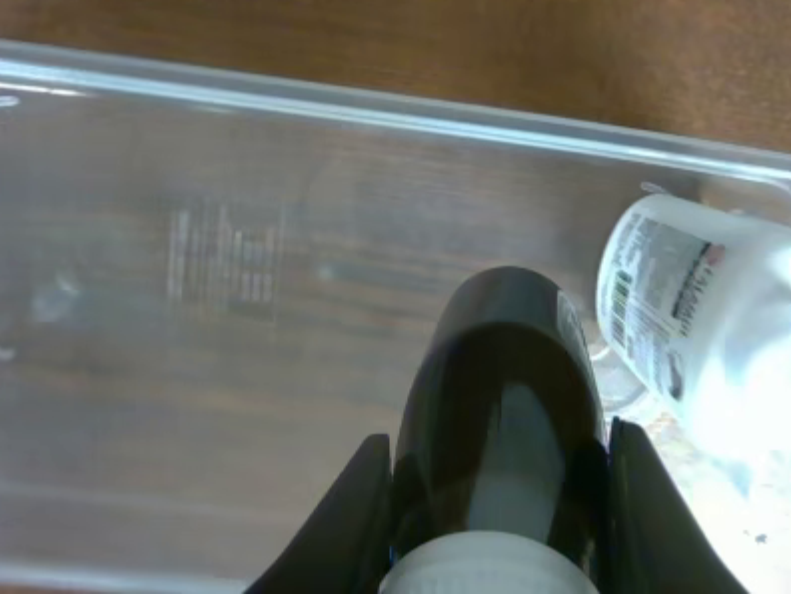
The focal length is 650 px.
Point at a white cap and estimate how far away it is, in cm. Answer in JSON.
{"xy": [498, 563], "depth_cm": 6.8}
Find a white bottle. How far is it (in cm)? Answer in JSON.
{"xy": [778, 387], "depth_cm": 14.2}
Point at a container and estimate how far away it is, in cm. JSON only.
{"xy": [156, 247], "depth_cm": 25.1}
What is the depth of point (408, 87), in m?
0.246
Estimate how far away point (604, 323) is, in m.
0.249
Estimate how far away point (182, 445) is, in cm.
26.7
